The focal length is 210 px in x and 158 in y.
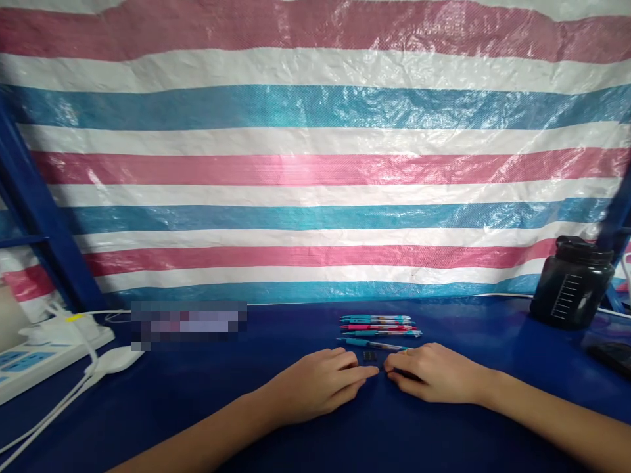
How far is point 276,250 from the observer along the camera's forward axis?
564 mm

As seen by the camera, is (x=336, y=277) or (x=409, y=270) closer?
(x=409, y=270)

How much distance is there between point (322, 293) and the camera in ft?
1.880

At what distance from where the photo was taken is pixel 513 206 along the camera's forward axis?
367 millimetres

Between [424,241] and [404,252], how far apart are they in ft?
0.203

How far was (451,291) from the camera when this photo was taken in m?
0.475

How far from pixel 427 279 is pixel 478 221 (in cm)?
21.9

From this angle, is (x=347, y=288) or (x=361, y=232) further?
(x=347, y=288)

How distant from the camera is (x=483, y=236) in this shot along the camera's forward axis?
0.402 metres

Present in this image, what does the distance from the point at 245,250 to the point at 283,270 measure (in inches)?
4.47

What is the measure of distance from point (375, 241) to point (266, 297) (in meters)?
0.359

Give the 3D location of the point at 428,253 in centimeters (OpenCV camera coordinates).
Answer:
(27.2, 5.7, 46.6)

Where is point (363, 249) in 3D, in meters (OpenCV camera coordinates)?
(0.117, 0.043, 0.513)

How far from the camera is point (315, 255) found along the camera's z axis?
1.791 feet

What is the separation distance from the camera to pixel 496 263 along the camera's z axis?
0.413 m

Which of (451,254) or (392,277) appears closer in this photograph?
(451,254)

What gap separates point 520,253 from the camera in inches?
15.60

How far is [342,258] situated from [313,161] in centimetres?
29.8

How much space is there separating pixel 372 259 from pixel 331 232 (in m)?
0.138

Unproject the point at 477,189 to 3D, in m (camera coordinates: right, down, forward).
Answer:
(0.356, -0.140, 0.397)

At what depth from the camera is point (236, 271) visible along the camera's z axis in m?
0.602
